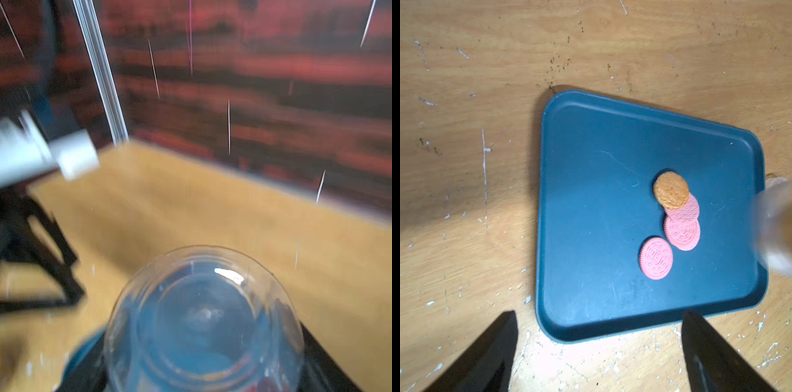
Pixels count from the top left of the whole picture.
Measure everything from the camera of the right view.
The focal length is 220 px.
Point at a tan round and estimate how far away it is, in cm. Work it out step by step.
Position in the image: (671, 189)
Edge pixels: (659, 175), (683, 205)
Span in pixels = √((683 − 659)² + (205 − 175)²) = 38 px
True span ≈ 4.2 cm
Depth = focal length × true span ÷ span in pixels = 220 × 4.2 ÷ 38 = 24.3 cm
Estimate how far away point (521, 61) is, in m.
0.21
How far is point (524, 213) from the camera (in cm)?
20.1
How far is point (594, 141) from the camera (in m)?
0.23
